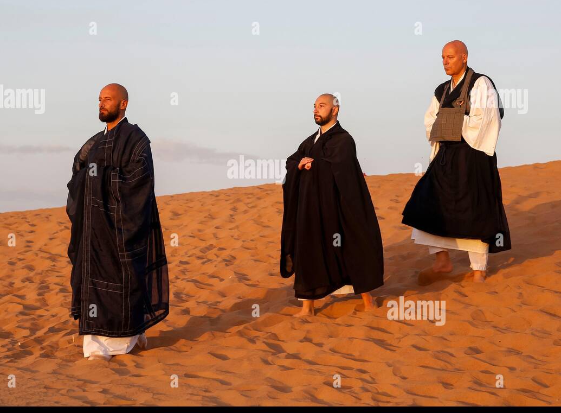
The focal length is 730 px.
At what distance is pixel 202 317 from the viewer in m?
7.68

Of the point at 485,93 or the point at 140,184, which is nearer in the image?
the point at 140,184

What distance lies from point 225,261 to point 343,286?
3436 mm

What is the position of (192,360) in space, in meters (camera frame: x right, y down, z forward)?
(-0.72, 1.25, 5.98)

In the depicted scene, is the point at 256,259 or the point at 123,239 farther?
the point at 256,259

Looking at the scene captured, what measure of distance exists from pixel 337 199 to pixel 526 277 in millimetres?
2226

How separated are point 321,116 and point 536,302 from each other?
8.84 ft

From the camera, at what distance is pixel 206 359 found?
5.96 meters

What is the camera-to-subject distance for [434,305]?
709cm

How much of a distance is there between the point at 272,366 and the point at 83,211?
2.11 meters

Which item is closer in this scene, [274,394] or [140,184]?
[274,394]

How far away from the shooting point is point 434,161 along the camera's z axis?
794 cm

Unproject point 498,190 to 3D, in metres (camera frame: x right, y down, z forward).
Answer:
(2.28, -0.17, 7.74)

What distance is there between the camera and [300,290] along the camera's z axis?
700 centimetres

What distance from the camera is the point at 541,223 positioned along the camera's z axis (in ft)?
32.9

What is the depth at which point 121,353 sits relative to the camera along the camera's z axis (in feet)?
20.2

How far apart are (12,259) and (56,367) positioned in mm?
6036

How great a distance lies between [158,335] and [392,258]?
346cm

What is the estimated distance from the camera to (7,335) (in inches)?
292

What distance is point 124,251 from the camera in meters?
6.11

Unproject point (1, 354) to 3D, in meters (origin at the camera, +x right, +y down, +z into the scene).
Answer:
(-2.51, 1.33, 6.56)
